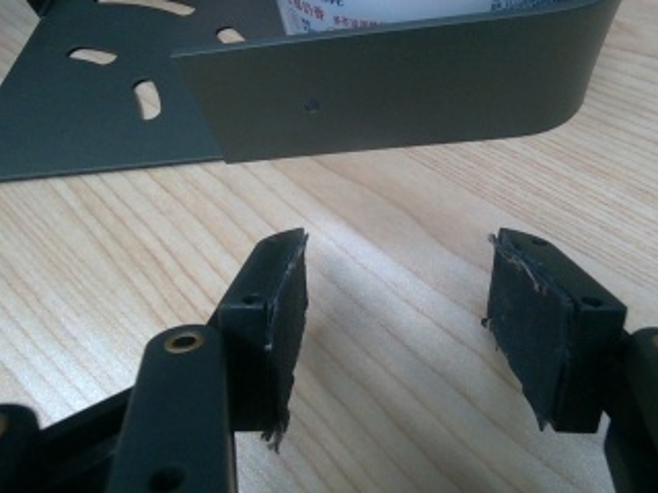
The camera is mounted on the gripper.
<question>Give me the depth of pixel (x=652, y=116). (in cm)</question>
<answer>Somewhere near 13.2 centimetres.</answer>
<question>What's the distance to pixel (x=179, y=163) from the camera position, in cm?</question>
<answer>The depth is 15.2 centimetres.</answer>
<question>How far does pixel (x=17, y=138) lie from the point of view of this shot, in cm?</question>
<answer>Looks like 17.0 centimetres.</answer>
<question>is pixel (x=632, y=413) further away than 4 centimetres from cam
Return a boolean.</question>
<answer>true</answer>
